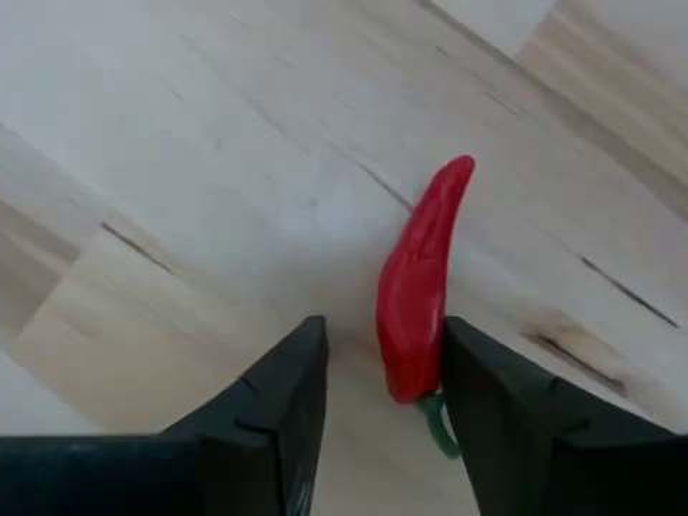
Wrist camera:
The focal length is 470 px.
1. Say the depth of the thin red chilli at (419, 287).
A) 5.3 centimetres B) 2.9 centimetres C) 9.8 centimetres D) 18.2 centimetres
C
2. To line the hand up with the thin red chilli at (419, 287), how far left or right, and how far up or down in cm?
0.7 centimetres to the right; 1.6 centimetres up.
